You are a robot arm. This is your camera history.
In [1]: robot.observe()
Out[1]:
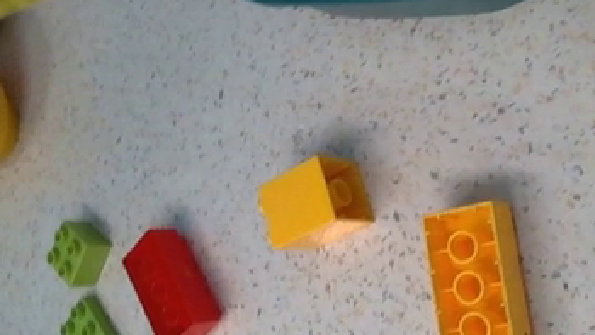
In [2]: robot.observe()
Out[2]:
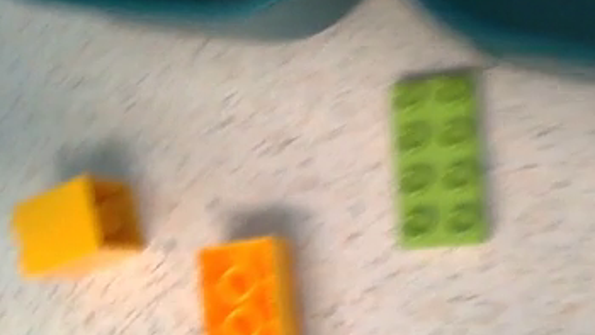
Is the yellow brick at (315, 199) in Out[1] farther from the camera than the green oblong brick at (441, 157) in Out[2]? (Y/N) Y.
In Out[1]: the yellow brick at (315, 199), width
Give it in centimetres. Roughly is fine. 5
